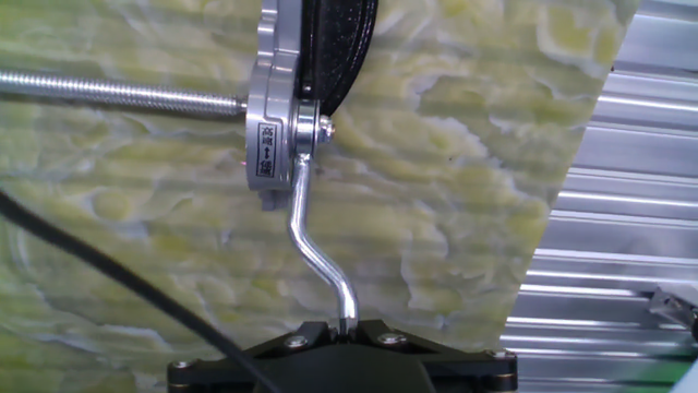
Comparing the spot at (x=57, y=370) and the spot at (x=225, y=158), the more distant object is the spot at (x=57, y=370).
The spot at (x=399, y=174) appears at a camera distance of 14.2 inches.
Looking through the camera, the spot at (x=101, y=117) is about 12.8 inches away.
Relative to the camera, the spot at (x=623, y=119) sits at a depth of 13.9 inches.
